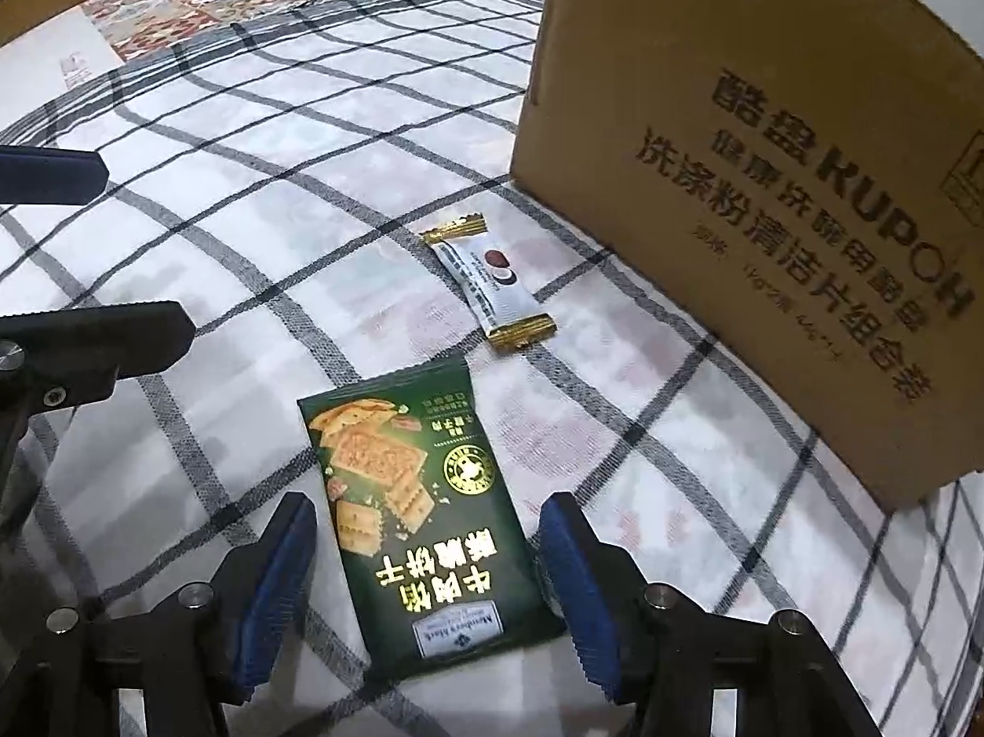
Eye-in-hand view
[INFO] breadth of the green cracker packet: 4.6 cm.
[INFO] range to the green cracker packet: 11.6 cm.
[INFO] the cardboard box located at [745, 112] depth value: 10.4 cm.
